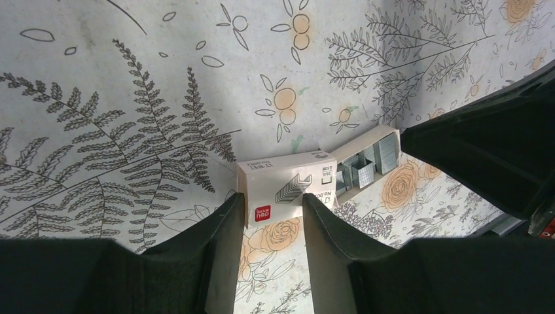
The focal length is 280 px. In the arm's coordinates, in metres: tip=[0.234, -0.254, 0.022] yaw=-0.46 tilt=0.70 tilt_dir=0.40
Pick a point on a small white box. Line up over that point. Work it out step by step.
Small white box: pixel (276, 179)
Going straight down, the gripper lands at: (274, 195)
Offset right in the picture ≈ -0.001 m
Offset up in the picture ≈ 0.012 m
Picture right, in the arm's axes = (cos(yaw), sin(yaw)) = (cos(-0.46), sin(-0.46)) = (0.896, -0.444)
Picture up, in the arm's axes = (-sin(yaw), cos(yaw)) = (0.444, 0.896)
Move = offset right · picture right + offset up · picture up = -0.001 · (0.896, -0.444) + 0.012 · (0.444, 0.896) = (0.004, 0.011) m
Goal = tip + move = (0.234, -0.254) + (0.004, 0.011) = (0.238, -0.243) m
Length of the move = √(0.004² + 0.011²) = 0.012 m
Lined up to begin with (within 0.02 m)? 0.012 < 0.02, so yes
